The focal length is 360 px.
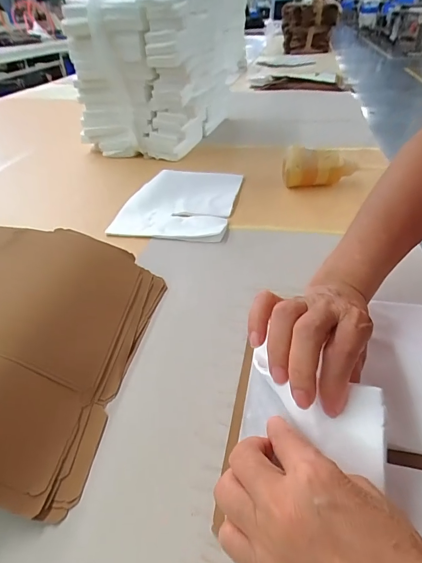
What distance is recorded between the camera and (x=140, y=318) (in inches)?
15.34

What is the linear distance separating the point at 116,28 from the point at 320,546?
2.493ft

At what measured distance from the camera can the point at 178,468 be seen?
0.882 feet

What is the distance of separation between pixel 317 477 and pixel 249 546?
5.6 cm

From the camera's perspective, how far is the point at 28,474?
0.818 feet

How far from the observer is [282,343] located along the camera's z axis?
0.241 m

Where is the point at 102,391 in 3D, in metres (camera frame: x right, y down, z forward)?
(-0.095, 0.096, 0.316)

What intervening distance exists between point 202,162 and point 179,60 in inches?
7.03

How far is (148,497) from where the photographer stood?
0.832 ft

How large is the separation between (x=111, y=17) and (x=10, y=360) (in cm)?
61.8

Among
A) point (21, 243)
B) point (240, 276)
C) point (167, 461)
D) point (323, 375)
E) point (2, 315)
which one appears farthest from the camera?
point (240, 276)

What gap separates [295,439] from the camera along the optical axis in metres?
0.224

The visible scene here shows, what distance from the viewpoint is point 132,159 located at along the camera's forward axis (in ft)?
2.581

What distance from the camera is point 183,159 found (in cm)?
74.2

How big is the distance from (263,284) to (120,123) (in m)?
0.514

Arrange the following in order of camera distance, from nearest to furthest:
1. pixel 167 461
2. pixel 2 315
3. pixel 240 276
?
1. pixel 167 461
2. pixel 2 315
3. pixel 240 276

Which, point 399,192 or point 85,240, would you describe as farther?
point 85,240

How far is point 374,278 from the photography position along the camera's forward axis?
1.096ft

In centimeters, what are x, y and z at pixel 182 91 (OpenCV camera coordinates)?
(-5.4, -36.4, 70.0)

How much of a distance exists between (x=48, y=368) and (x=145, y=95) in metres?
0.585

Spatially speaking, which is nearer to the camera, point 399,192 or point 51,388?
point 51,388

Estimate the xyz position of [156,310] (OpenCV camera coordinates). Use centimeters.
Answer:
(-6.1, 3.2, 40.2)

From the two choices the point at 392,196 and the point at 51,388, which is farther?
the point at 392,196
